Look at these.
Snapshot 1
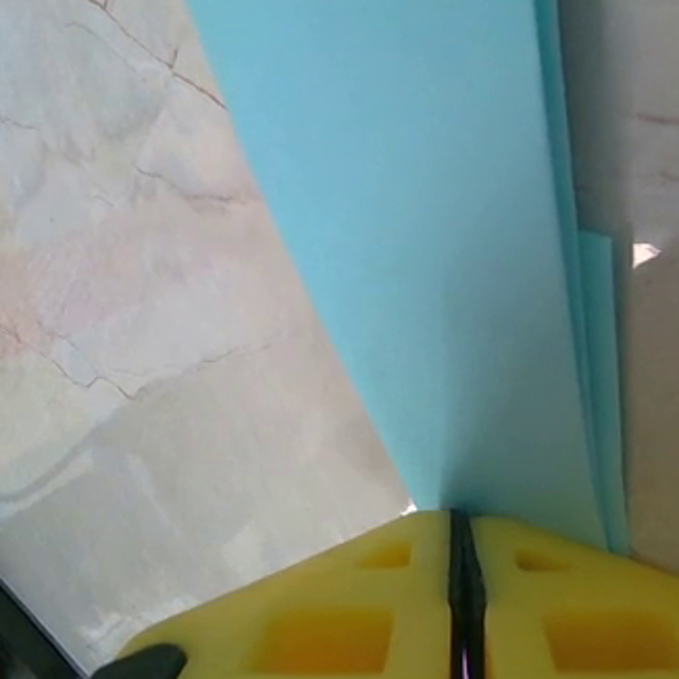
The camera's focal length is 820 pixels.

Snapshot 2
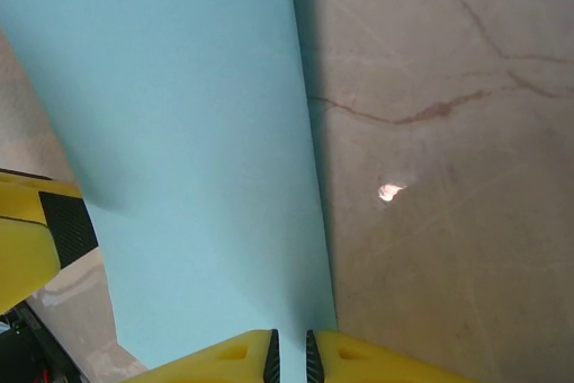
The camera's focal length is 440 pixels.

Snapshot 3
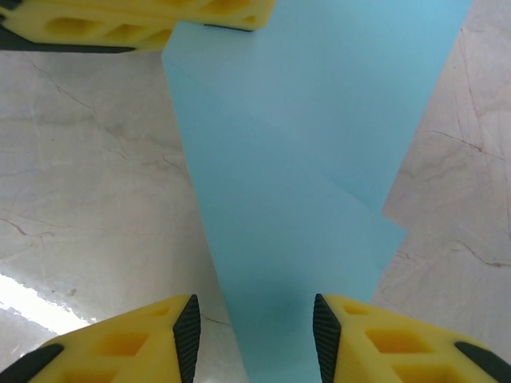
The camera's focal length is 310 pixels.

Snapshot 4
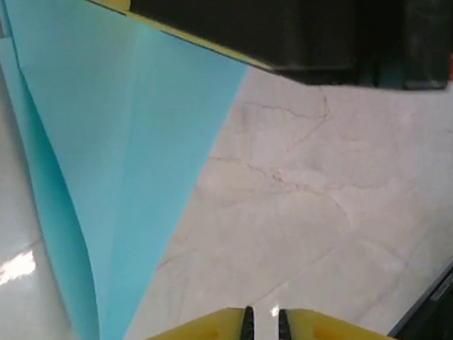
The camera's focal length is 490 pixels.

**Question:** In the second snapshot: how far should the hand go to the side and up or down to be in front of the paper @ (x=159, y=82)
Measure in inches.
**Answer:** Slide 1.1 in to the left and 2.0 in up.

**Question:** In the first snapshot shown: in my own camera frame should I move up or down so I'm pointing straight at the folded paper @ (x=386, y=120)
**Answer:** It's up.

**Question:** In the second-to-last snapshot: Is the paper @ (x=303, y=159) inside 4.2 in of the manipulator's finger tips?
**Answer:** Yep

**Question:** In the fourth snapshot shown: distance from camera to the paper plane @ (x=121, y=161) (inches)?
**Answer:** Looks like 5.8 in.

